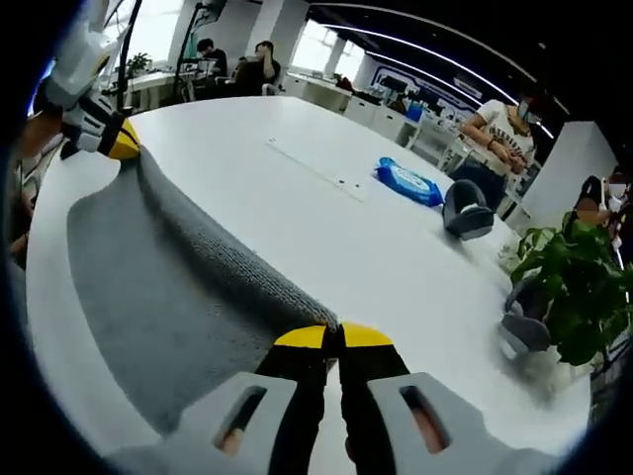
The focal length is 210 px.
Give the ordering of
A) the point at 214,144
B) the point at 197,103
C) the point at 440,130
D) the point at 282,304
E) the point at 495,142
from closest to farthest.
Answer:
the point at 282,304, the point at 214,144, the point at 197,103, the point at 495,142, the point at 440,130

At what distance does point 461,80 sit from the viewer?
373.4 cm

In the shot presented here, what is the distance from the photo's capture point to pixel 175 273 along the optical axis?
6.15 inches

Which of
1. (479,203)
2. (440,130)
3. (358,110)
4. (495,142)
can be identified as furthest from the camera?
(358,110)

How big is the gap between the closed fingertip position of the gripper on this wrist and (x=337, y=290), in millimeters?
87

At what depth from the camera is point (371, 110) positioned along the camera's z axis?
7.568 feet

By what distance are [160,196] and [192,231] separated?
65 mm

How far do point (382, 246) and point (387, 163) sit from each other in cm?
27.2

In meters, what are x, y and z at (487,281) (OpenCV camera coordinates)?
(0.324, 0.102, 0.323)

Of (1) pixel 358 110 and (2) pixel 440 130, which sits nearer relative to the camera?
(2) pixel 440 130

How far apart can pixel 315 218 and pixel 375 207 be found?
0.129 m

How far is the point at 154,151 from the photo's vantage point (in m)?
0.282

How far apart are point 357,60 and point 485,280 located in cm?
700.5

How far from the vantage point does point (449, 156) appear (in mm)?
2093

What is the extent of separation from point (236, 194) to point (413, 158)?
70.5cm

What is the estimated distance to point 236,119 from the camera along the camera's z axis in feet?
1.630

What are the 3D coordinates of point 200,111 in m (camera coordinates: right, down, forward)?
(-0.398, -0.377, 0.490)

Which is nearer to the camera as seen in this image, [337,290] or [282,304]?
[282,304]

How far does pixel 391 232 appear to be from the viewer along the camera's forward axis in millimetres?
325

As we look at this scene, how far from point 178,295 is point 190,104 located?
74.0 cm

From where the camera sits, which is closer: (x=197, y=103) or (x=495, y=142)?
(x=197, y=103)

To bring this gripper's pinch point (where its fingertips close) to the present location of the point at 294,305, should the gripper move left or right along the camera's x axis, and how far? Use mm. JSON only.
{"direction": "left", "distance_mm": 31}

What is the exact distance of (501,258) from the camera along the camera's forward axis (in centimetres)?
38.5

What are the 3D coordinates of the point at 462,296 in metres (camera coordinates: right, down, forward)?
(0.214, 0.103, 0.269)

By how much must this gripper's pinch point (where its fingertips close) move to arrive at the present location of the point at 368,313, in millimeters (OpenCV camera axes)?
(32, 31, 78)

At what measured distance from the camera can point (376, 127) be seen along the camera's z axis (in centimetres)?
236.7

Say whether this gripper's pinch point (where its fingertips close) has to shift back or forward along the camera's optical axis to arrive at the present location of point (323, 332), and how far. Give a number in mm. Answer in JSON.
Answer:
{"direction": "back", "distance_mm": 32}
